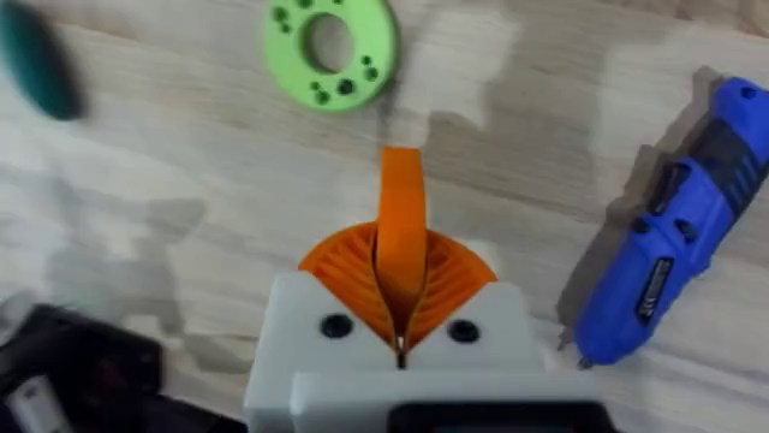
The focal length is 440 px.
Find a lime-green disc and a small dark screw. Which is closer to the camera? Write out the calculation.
Lime-green disc: pixel (327, 90), depth ≈ 29.6 cm
Small dark screw: pixel (463, 330), depth ≈ 13.8 cm
Compare the depths: 13.8 < 29.6
Closer to the camera: small dark screw
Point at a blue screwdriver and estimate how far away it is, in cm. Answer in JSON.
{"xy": [709, 185], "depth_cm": 25.9}
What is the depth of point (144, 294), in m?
0.427
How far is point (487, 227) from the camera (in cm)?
33.4
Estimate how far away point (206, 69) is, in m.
0.328
